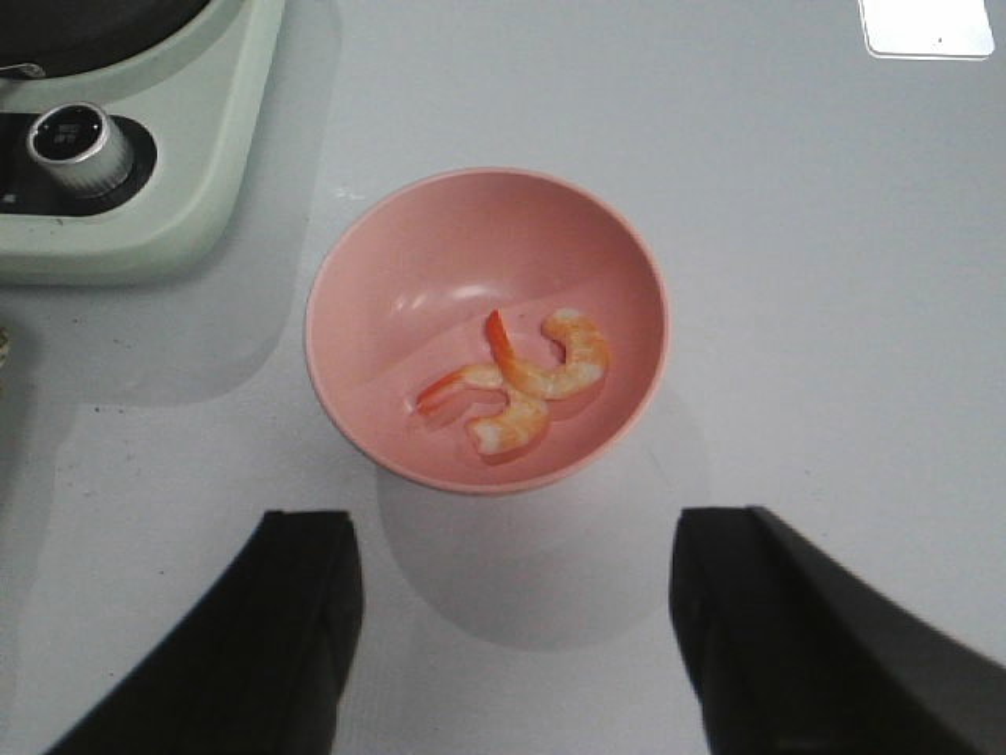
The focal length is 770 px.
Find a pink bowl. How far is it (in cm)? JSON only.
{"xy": [393, 268], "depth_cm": 32.0}
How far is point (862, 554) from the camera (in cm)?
30.3
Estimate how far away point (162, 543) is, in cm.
31.2
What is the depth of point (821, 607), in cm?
8.7
